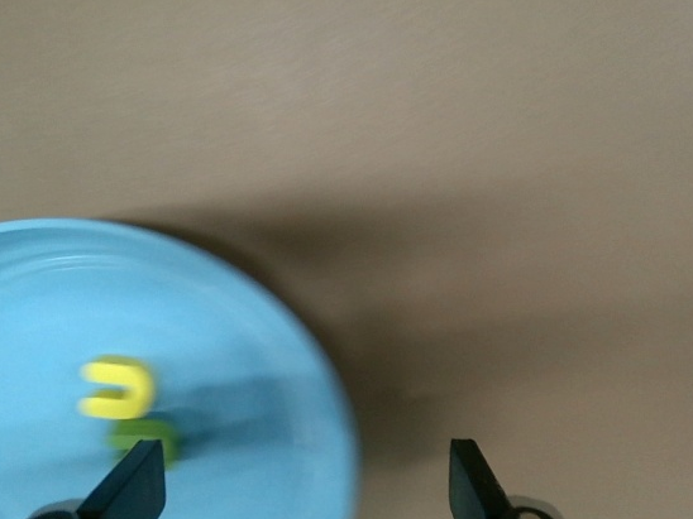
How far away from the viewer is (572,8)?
183 mm

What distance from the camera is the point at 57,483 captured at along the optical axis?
0.196 metres

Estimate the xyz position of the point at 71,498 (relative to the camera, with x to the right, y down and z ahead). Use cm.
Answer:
(-11.4, 9.9, 19.8)

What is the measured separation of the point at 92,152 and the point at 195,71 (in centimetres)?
4.8

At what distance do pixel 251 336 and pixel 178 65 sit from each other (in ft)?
0.337

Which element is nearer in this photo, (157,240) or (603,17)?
(157,240)

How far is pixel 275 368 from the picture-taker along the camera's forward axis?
18.9 cm

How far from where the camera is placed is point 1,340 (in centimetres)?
18.3

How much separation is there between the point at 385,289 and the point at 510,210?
59 millimetres

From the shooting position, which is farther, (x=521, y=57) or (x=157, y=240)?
(x=521, y=57)

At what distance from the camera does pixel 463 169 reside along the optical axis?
0.192 meters

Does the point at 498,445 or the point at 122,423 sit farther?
the point at 498,445

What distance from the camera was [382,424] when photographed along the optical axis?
0.212 metres

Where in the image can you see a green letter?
(143, 437)

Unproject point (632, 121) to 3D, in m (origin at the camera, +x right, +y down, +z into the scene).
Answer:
(0.113, -0.054, 0.194)

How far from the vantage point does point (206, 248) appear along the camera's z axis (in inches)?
7.46

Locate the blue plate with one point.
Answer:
(310,388)

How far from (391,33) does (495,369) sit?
0.142 m

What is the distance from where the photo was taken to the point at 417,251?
19.7cm
